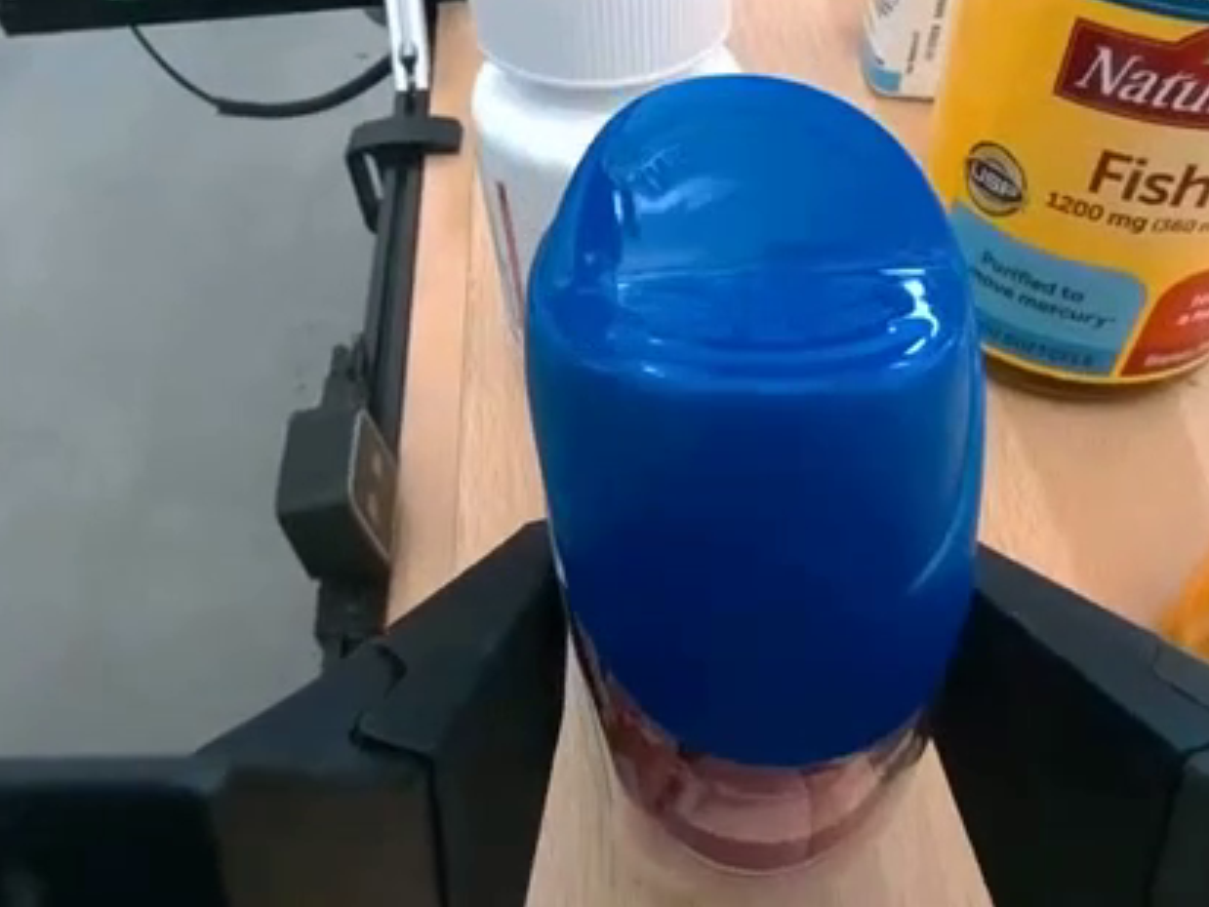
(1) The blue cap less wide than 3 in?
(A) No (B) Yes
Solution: (B)
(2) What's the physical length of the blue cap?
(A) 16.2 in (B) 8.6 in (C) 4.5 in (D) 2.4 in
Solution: (D)
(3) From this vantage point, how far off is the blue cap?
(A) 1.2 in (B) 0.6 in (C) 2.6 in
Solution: (C)
